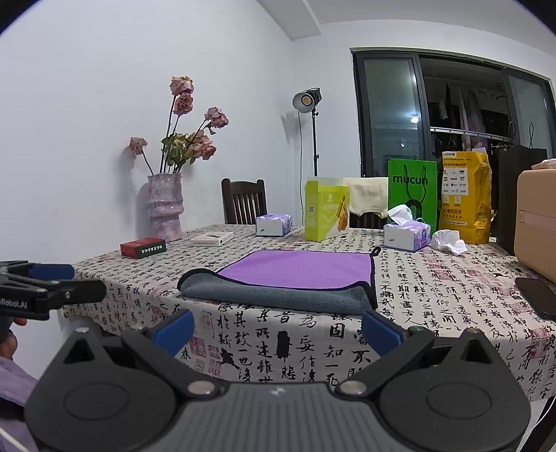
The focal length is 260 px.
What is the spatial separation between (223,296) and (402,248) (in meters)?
0.497

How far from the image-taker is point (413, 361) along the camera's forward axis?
0.067 meters

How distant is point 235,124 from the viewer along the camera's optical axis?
54.01 inches

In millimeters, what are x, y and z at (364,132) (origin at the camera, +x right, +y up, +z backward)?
(781, 1083, -2120)

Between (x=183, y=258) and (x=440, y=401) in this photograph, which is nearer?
(x=440, y=401)

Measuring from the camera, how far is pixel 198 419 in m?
0.043

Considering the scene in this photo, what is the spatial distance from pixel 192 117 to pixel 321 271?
984mm

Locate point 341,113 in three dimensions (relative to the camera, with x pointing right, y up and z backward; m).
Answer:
(0.568, 1.245, -2.083)

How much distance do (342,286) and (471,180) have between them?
0.649 meters

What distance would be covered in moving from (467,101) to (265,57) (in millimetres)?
2799

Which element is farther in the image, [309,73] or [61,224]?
[309,73]

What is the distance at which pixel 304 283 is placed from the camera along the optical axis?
16.62 inches

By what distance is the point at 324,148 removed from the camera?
2.203 metres

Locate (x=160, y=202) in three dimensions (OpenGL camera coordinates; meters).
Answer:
(-0.407, 0.161, -0.804)

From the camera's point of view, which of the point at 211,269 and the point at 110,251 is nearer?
the point at 211,269

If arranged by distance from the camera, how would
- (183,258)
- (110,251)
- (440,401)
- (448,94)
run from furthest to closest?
(448,94) > (110,251) > (183,258) > (440,401)

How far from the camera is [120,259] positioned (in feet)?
2.066

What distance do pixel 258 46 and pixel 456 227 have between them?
180.1 centimetres

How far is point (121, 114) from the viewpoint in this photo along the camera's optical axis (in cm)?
68.8

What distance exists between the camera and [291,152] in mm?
2160

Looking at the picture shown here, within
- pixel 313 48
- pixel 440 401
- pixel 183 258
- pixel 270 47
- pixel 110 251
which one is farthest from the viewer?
pixel 313 48

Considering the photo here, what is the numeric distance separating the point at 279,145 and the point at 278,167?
19.1 cm

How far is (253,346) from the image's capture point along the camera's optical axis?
0.335 m
